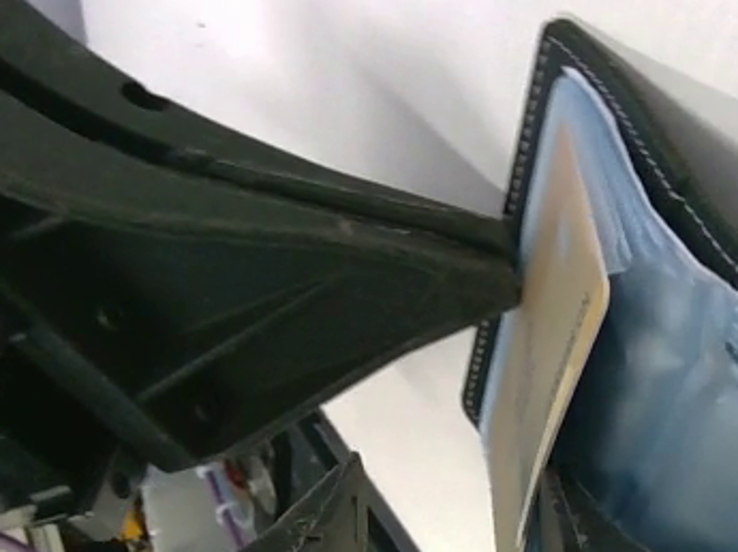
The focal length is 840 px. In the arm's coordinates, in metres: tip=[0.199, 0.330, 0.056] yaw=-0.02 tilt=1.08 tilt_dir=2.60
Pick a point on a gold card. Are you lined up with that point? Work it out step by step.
Gold card: at (548, 334)
Going straight down, the gripper lands at: (541, 454)
Error right in the picture: about -0.005 m
Error up in the picture: about 0.022 m
Picture right, in the arm's axes = (cos(yaw), sin(yaw)) = (cos(-0.02), sin(-0.02)) = (1.000, -0.020)
Picture up, in the arm's axes = (-sin(yaw), cos(yaw)) = (0.020, 1.000)
Move = error right * picture right + error up * picture up = -0.005 * (1.000, -0.020) + 0.022 * (0.020, 1.000) = (-0.005, 0.022) m
Goal = tip + move = (0.199, 0.330) + (-0.005, 0.022) = (0.194, 0.352) m
Distance to move = sqrt((-0.005)^2 + 0.022^2) = 0.023 m
Lined up (within 0.02 m)? 0.023 >= 0.02, so no
